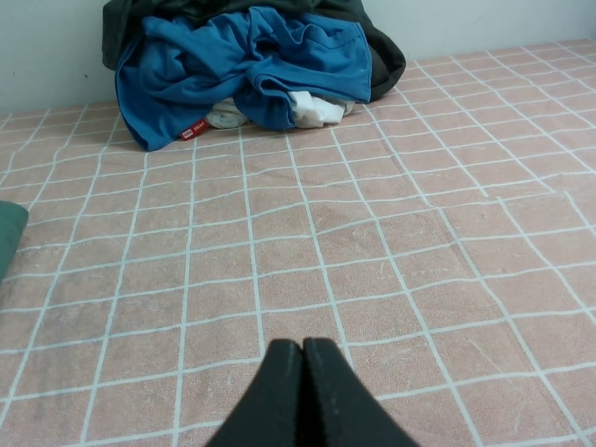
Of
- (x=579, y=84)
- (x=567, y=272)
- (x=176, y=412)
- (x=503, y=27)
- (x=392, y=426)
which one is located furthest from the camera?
(x=503, y=27)

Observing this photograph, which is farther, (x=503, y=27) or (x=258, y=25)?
(x=503, y=27)

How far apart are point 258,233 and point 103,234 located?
135mm

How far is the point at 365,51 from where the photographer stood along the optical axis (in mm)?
650

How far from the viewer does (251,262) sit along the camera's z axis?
0.42 meters

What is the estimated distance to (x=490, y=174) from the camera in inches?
20.28

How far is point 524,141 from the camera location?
56.7cm

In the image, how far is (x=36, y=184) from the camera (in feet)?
1.89

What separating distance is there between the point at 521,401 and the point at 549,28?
69.5 centimetres

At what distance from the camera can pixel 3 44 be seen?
0.74 meters

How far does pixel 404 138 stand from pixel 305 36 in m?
0.16

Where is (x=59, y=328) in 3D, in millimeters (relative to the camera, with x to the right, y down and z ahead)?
(-160, 71, 375)

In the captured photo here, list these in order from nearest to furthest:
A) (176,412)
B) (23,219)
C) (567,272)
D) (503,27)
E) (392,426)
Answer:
(392,426)
(176,412)
(567,272)
(23,219)
(503,27)

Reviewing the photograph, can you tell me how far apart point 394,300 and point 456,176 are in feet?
0.62

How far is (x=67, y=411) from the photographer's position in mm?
313

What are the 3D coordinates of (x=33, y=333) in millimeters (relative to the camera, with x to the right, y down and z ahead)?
(-177, 73, 373)

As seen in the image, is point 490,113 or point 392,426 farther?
point 490,113

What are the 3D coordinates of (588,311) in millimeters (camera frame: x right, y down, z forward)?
(179, 54, 353)

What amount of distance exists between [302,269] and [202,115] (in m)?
0.30

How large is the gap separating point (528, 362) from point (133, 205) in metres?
0.36

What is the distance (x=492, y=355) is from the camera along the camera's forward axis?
1.074ft

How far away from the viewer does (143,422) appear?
0.30 metres

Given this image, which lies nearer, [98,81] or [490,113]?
[490,113]
